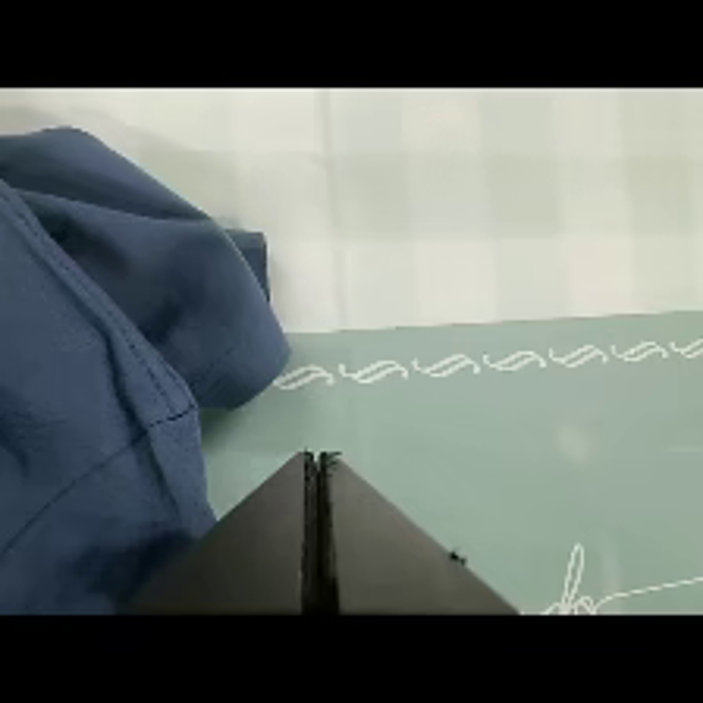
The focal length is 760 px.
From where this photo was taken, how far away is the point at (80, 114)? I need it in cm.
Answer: About 29.7 centimeters.
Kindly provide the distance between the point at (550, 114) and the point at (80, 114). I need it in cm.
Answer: About 21.6 centimeters.
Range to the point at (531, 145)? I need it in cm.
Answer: About 35.8 centimeters.
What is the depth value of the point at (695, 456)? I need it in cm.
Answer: About 37.5 centimeters.
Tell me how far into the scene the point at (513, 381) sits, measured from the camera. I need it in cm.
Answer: About 34.8 centimeters.
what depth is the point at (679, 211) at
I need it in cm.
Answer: About 38.1 centimeters.
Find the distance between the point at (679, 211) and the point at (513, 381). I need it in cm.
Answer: About 13.0 centimeters.
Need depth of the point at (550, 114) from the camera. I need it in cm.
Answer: About 36.2 centimeters.
